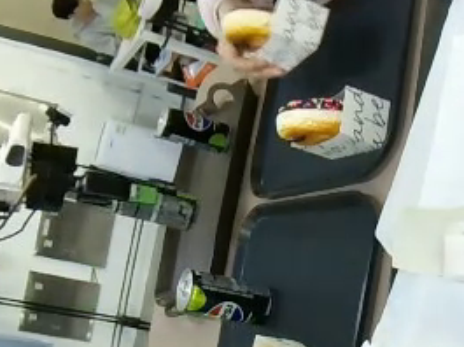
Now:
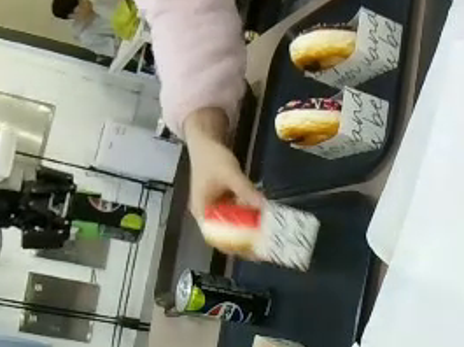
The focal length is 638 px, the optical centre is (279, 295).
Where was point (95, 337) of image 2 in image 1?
[95, 336]
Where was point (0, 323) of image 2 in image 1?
[1, 322]
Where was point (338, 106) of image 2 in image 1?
[340, 105]
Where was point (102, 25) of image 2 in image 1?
[102, 24]
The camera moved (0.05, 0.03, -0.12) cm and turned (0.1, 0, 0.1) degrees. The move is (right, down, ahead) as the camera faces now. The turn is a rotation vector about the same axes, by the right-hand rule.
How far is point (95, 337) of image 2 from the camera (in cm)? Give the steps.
Same point in image 1: (95, 336)
Lens distortion: too large to triangulate
Estimated depth ≈ 360.7 cm
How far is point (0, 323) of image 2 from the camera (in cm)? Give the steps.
Same point in image 1: (1, 322)
Lens distortion: too large to triangulate
Estimated depth ≈ 342.5 cm
